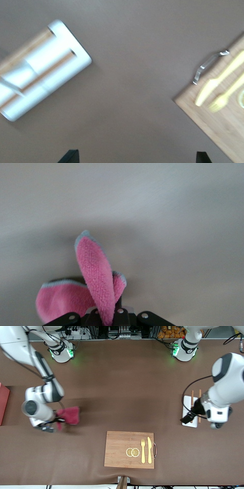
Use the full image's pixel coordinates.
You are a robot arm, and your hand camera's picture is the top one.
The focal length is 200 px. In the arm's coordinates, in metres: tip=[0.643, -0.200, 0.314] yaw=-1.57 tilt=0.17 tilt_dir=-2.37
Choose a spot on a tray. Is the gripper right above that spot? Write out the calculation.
Tray: at (71, 52)
Spot straight below the gripper: (129, 85)
Gap right in the image ~ -0.100 m
Gap up in the image ~ 0.085 m
Image right, in the arm's axes = (cos(yaw), sin(yaw)) = (cos(-1.57), sin(-1.57)) = (0.001, -1.000)
Image up, in the arm's axes = (-sin(yaw), cos(yaw)) = (1.000, 0.001)
Move = gap right * image right + gap up * image up = -0.100 * (0.001, -1.000) + 0.085 * (1.000, 0.001) = (0.085, 0.100) m
Target = tip + move = (0.643, -0.200) + (0.085, 0.100) = (0.728, -0.100) m
Length of the move = sqrt(0.085**2 + 0.100**2) = 0.131 m
Lined up (within 0.02 m)? 0.131 >= 0.02, so no
